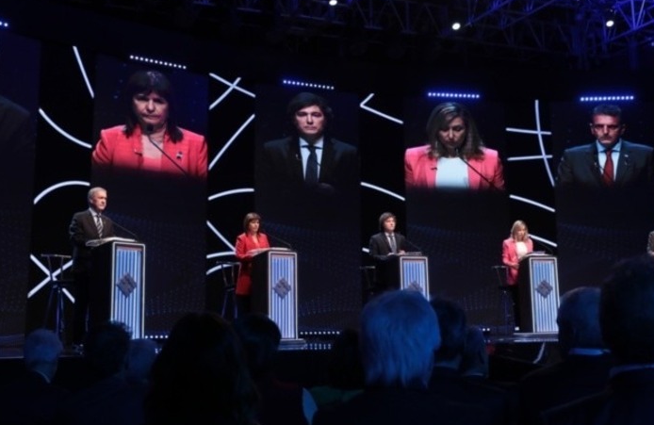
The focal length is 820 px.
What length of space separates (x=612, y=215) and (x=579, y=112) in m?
1.65

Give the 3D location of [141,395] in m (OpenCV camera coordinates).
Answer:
(-0.51, 0.50, 2.26)

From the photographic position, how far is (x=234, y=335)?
4.89 feet

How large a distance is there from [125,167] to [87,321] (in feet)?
9.24

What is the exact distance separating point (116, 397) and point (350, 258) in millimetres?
9052

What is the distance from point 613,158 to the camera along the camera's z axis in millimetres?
12149

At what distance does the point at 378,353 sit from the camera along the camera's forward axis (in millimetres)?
1571

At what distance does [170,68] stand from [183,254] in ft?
7.73

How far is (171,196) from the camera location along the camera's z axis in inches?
398

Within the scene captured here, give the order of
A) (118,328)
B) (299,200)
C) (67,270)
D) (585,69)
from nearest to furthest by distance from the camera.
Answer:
(118,328) < (67,270) < (299,200) < (585,69)

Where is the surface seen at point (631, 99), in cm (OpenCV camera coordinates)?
(465, -172, 1249)

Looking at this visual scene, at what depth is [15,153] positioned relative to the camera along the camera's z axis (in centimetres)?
882

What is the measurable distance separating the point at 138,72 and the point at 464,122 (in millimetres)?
4826

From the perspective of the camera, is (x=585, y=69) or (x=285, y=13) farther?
(x=585, y=69)

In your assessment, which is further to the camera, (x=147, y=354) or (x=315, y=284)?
(x=315, y=284)

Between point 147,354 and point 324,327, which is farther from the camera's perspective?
point 324,327

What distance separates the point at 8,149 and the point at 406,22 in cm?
637

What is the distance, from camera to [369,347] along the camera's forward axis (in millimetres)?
1587

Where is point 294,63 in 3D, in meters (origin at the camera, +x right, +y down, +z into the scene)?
(-0.45, -2.06, 11.34)

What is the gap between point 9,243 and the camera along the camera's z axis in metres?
8.61

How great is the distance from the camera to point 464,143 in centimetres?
1204

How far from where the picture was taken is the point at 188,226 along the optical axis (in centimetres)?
1019

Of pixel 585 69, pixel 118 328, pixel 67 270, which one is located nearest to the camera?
pixel 118 328
